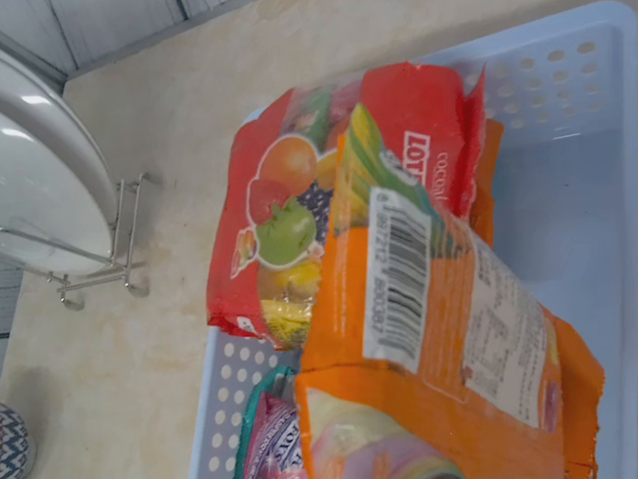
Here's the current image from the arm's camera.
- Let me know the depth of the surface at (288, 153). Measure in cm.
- approx. 29.9 centimeters
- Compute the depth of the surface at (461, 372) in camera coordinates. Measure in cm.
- approx. 11.5 centimeters
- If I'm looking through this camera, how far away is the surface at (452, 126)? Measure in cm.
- approx. 25.2 centimeters
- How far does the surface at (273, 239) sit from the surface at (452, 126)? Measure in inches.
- approx. 4.4 inches
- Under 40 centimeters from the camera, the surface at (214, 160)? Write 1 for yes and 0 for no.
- 0
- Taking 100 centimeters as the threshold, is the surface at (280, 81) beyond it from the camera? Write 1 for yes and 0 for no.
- 0
